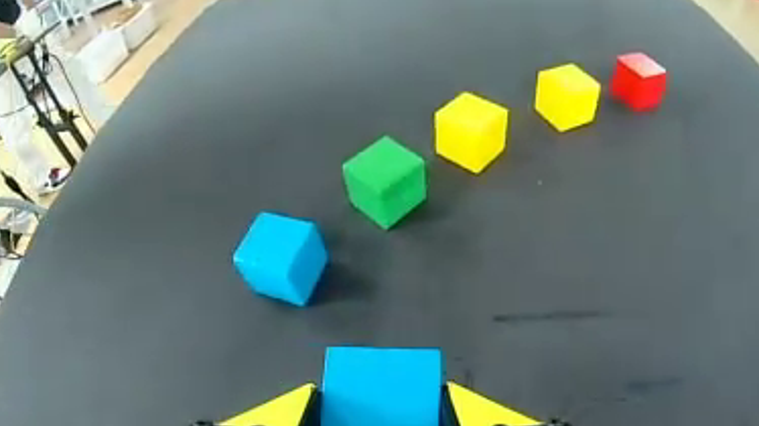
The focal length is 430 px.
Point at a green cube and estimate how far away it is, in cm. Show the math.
Pixel: (384, 177)
Edges: (355, 204), (417, 155)
Size in pixels = √((417 - 355)² + (204 - 155)²) = 79 px
Real size ≈ 4.1 cm
Distance = focal length · real size / size in pixels = 430 · 4.1 / 79 = 22.3 cm
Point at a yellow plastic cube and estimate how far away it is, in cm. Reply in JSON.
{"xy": [469, 122], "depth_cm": 22.7}
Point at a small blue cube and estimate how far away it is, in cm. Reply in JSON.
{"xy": [281, 258], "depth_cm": 18.2}
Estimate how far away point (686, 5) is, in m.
0.398
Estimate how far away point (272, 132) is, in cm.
28.8
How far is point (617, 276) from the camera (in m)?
0.191
